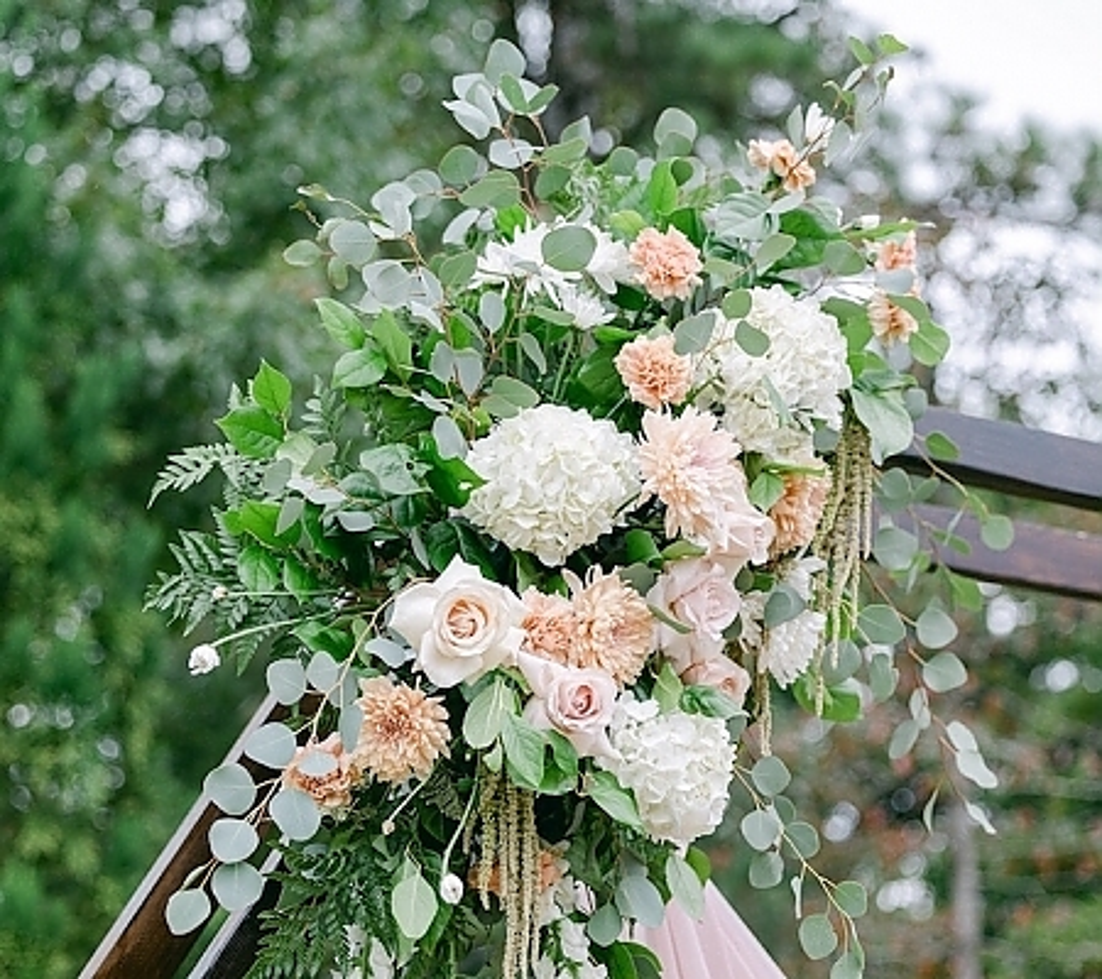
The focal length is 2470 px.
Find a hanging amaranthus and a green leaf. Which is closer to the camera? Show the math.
Hanging amaranthus: pixel (843, 539), depth ≈ 211.0 cm
Green leaf: pixel (412, 906), depth ≈ 181.7 cm
Comparison: 181.7 < 211.0
Closer: green leaf
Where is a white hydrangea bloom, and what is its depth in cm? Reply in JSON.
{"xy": [552, 480], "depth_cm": 190.9}
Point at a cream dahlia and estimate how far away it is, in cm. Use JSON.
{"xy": [400, 730], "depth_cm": 184.7}
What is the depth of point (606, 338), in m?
2.040
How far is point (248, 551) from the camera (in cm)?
196.2
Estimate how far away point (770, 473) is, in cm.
201.7
